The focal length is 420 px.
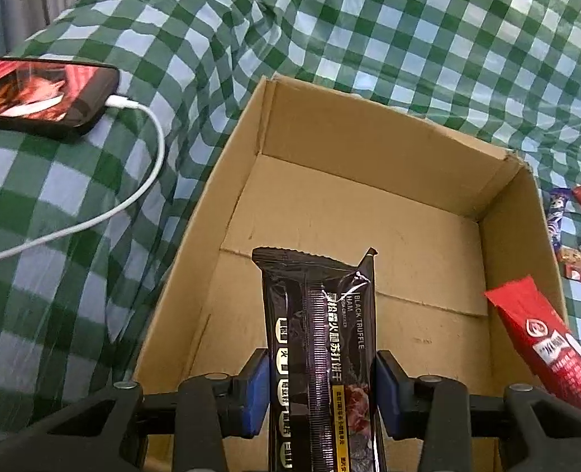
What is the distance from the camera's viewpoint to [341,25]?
0.564m

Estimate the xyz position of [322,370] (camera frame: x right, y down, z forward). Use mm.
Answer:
(10, 44, 132)

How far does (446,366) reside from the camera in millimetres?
326

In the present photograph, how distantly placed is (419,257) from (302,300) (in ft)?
0.908

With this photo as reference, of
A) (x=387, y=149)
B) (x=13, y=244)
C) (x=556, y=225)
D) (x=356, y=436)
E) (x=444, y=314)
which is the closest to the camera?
(x=356, y=436)

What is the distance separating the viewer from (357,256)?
1.245 ft

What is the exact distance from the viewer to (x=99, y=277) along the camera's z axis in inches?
10.52

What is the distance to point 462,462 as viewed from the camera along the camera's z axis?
5.9 centimetres

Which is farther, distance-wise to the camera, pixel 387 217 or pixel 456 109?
pixel 456 109

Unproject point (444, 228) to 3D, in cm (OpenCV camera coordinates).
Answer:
(16.3, -0.9, 42.0)

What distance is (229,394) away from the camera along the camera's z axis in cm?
9.7

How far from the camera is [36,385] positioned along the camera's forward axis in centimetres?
19.8

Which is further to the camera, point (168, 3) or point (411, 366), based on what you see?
point (168, 3)

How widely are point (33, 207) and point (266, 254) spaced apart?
164 millimetres

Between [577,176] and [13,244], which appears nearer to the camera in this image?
[13,244]

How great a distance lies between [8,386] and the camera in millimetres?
179

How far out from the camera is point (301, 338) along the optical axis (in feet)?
0.450

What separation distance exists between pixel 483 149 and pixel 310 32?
33.8 cm

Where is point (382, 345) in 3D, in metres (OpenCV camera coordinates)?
(0.076, 0.091, 0.330)

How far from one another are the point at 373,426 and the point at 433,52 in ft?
1.927

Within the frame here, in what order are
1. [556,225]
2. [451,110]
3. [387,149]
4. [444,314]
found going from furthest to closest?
[451,110] → [556,225] → [387,149] → [444,314]

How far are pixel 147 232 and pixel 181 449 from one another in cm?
30.9

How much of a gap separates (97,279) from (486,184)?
36.7cm
